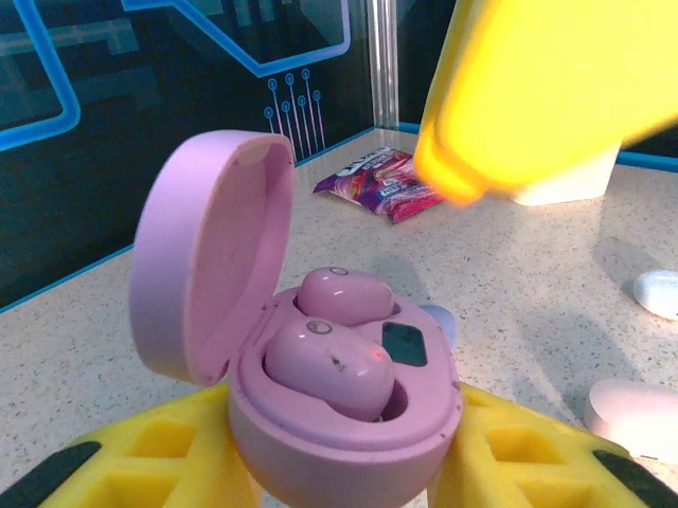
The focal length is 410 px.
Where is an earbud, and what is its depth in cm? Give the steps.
Location: (319, 359)
Edges: (274, 336), (391, 393)
Apparent size = sqrt((391 - 274)**2 + (393 - 336)**2) = 130 px
Actual size ~ 2.0 cm
Depth = focal length * actual size / apparent size = 410 * 2.0 / 130 = 6.3 cm
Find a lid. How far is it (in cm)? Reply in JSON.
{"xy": [180, 318], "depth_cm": 5.0}
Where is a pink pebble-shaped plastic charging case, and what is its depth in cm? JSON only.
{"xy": [206, 311], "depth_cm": 6.9}
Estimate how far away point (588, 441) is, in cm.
6.2
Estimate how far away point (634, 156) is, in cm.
58.6
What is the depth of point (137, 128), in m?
0.51
